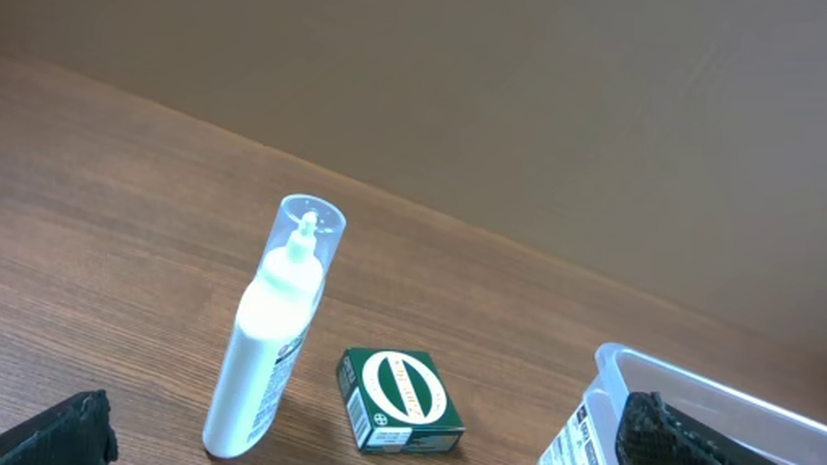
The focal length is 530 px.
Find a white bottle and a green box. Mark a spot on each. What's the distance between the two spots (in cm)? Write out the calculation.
White bottle: pixel (286, 288), depth ≈ 23.3 cm
Green box: pixel (405, 420), depth ≈ 30.4 cm
Gap across the image ≈ 10.1 cm
Depth gap = 30.4 - 23.3 = 7.1 cm
Total distance = sqrt(gap across the image^2 + depth gap^2) = sqrt(10.1^2 + 7.1^2) = 12.3 cm
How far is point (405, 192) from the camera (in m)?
0.634
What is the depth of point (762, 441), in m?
0.327
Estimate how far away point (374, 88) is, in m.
0.576
